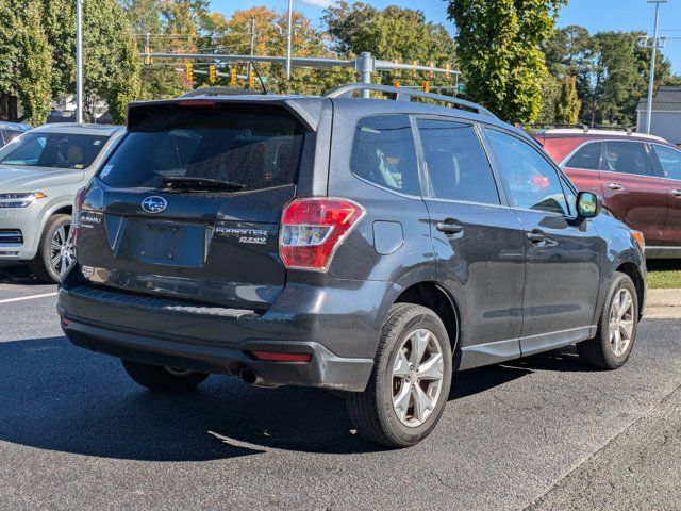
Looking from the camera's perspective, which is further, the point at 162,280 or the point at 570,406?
the point at 570,406

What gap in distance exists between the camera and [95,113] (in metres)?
62.4

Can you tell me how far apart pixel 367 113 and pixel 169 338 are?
1.54 meters

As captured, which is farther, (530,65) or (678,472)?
(530,65)

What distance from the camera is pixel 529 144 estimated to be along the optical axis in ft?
19.0

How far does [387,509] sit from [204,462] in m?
1.03

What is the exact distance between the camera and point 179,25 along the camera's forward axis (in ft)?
237

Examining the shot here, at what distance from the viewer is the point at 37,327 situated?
24.0ft

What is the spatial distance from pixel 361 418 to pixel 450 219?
120 cm

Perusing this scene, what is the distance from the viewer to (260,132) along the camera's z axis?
421 cm

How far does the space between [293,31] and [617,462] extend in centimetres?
6581

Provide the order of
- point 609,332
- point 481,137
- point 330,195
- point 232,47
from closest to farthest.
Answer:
point 330,195 < point 481,137 < point 609,332 < point 232,47

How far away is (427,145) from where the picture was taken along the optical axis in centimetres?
475

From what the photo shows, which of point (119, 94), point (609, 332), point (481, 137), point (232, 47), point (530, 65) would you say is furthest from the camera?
point (232, 47)

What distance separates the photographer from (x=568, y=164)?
10.4 meters

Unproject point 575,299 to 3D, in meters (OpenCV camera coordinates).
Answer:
(1.64, 0.31, 5.81)

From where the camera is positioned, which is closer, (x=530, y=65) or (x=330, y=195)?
(x=330, y=195)

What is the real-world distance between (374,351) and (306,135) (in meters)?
1.11

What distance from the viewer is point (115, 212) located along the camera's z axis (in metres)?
4.43

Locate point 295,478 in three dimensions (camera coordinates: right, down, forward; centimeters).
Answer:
(-22, 107, 402)

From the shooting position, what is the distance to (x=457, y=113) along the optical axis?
5.10 m

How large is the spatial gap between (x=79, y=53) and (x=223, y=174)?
28717 millimetres

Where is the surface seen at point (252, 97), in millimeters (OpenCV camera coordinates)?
(-456, -820, 4328)
